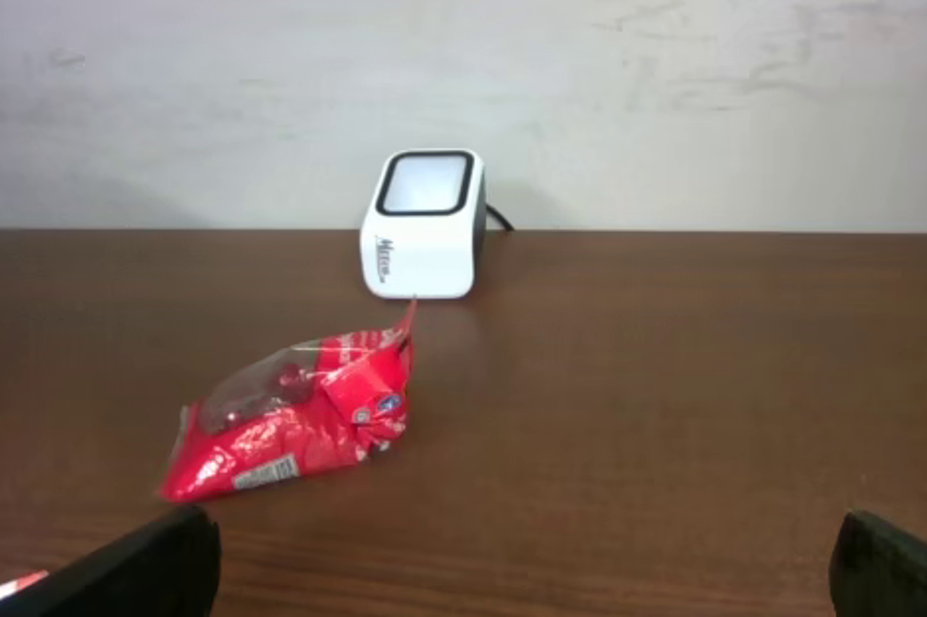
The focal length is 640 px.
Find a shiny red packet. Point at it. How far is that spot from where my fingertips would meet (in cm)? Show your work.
Where the fingertips would meet: at (520, 541), depth ≈ 9.5 cm
Shiny red packet: at (311, 410), depth ≈ 33.7 cm
Ahead = object depth - fingertip depth = 33.7 - 9.5 = 24.2 cm
Right of the fingertips ≈ -11.1 cm
Down from the fingertips ≈ 2.0 cm
Total distance = √(ahead² + right² + down²) = √(24.2² + (-11.1)² + 2.0²) = 26.7 cm
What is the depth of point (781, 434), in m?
0.363
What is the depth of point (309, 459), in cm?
33.9
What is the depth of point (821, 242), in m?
0.584
